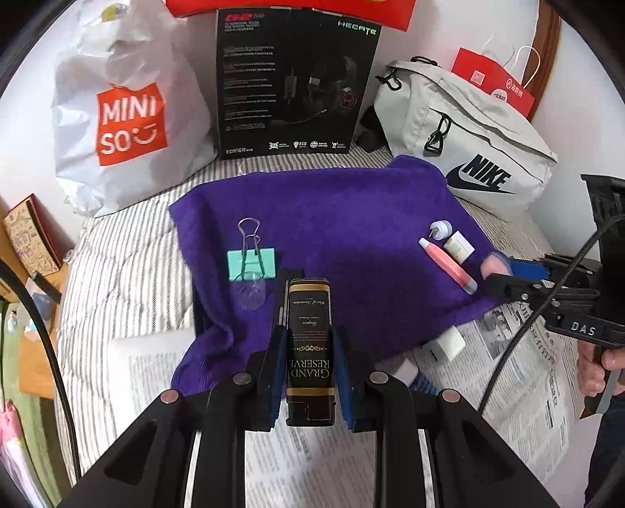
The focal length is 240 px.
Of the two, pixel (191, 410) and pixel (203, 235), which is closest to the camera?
pixel (191, 410)
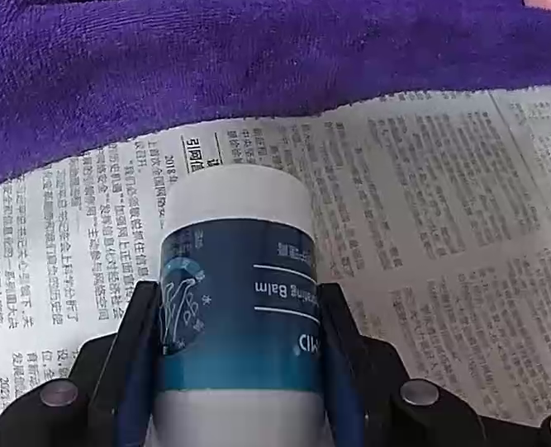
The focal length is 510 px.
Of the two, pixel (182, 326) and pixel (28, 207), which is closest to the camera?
pixel (182, 326)
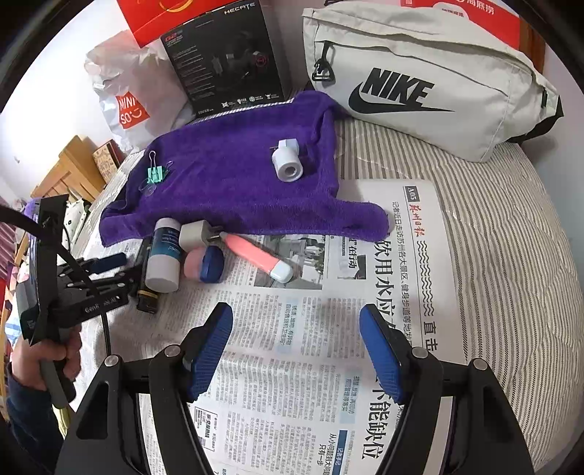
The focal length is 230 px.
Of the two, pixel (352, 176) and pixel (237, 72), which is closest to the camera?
pixel (352, 176)
